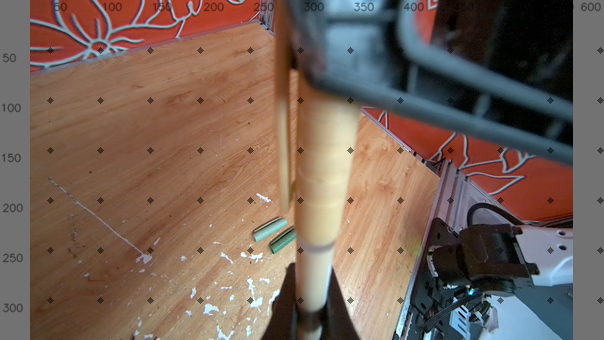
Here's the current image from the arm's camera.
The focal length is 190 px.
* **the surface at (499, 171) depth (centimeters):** 50.7
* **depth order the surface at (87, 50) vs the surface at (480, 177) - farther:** surface at (480, 177)
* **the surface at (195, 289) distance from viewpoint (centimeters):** 25.4
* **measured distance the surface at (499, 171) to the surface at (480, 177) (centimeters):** 4.4
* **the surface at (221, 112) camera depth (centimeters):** 40.3
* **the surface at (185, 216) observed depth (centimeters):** 29.1
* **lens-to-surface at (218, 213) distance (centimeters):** 30.7
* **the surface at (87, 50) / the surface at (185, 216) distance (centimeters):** 39.2
